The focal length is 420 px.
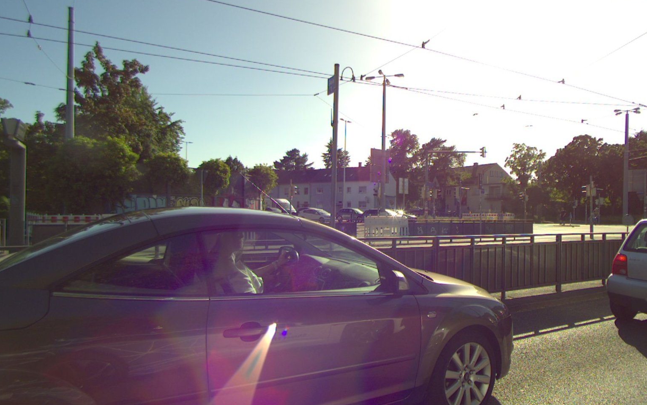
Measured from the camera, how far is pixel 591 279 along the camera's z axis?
24.9 ft

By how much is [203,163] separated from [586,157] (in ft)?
202

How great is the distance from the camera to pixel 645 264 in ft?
16.5

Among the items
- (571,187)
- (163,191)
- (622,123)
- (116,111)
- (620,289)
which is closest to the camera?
(620,289)

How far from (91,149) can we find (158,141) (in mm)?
27976

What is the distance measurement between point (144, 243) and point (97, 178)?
69.2ft

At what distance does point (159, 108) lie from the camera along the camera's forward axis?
47.9m

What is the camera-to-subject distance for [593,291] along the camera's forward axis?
271 inches

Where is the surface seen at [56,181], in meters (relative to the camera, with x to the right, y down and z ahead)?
(-12.19, -0.93, 20.18)

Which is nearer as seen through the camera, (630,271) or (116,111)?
(630,271)

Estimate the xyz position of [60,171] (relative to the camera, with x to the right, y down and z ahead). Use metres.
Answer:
(-11.89, -1.34, 19.96)

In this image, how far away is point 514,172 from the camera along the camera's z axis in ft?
248

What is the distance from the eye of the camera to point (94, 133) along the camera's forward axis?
82.3ft

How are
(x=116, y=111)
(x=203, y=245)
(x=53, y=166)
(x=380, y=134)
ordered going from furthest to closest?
(x=380, y=134) > (x=116, y=111) > (x=53, y=166) > (x=203, y=245)

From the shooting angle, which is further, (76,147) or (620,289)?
(76,147)

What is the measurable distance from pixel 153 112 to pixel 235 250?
49048mm

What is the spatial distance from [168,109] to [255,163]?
87.2ft

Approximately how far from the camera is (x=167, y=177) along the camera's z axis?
2265 cm

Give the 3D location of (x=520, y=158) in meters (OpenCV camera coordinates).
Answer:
(34.87, -7.55, 70.99)

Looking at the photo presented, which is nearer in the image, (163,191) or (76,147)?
(76,147)

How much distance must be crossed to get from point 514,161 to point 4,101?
71.7 meters

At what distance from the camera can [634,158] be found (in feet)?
183

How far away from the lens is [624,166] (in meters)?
46.2
